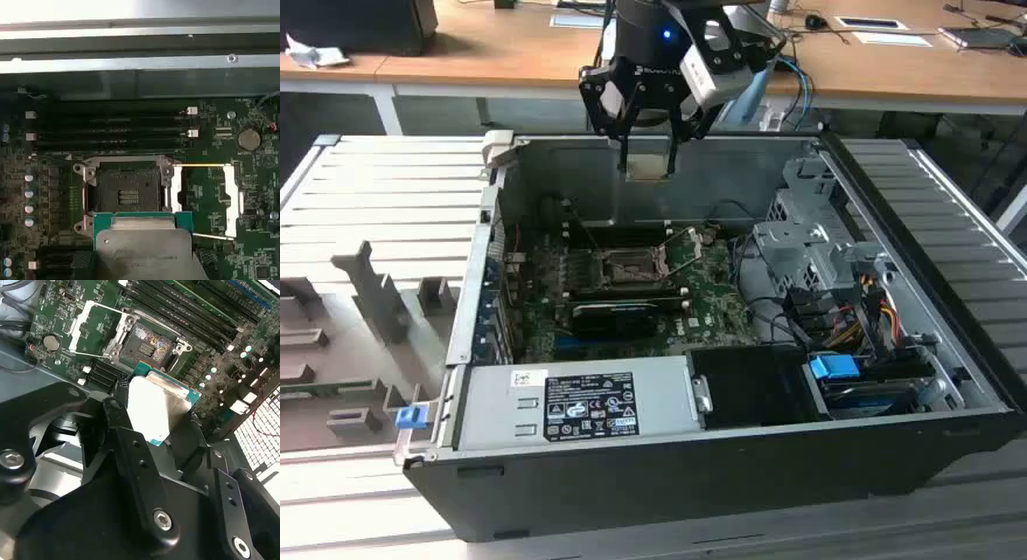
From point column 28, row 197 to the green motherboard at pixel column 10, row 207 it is 2.3cm.
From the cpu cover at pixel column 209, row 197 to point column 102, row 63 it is 19.4cm.
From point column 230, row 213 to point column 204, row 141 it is 6.9cm.
